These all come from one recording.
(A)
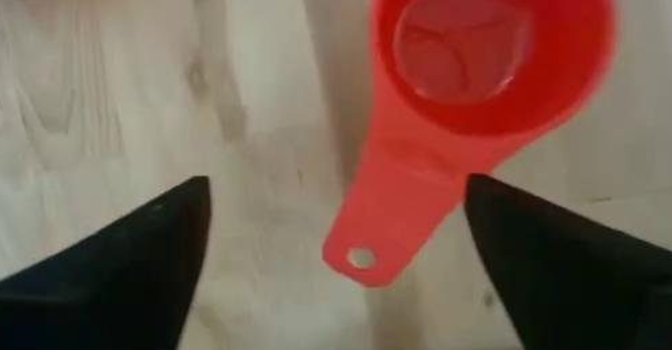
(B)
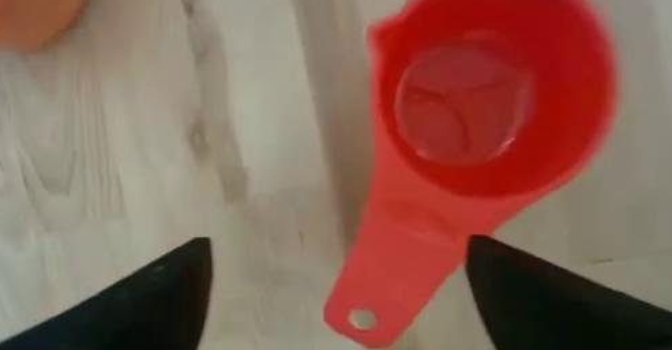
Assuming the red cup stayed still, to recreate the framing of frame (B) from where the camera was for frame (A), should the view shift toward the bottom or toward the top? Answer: Toward the top.
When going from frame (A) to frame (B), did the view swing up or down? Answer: Up.
